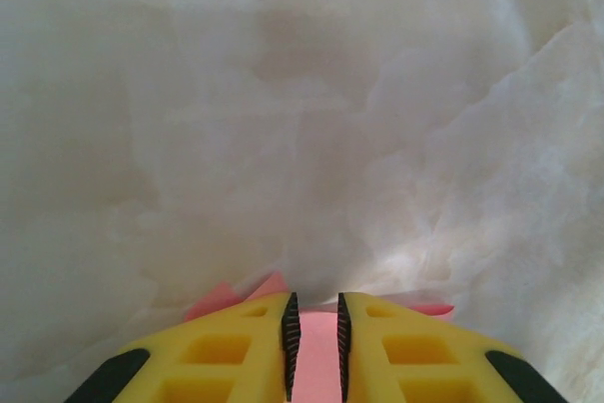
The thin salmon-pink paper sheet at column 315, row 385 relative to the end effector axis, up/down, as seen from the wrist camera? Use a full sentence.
In the gripper's frame, the thin salmon-pink paper sheet sits relative to its pointing line, up or down, at 2.7 centimetres down.

